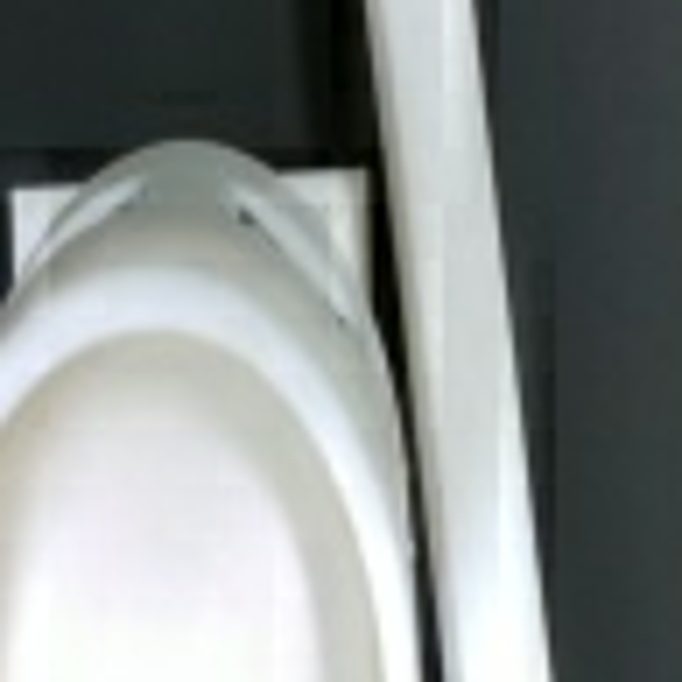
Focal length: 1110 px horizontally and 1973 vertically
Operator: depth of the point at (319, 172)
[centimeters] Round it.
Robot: It's about 28 cm away.
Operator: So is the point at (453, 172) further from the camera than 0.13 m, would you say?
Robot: Yes
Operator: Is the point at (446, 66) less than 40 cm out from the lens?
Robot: Yes
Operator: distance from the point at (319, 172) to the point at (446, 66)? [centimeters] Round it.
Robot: Approximately 4 cm.
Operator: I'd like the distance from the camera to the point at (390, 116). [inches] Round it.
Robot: It's roughly 10 in from the lens.
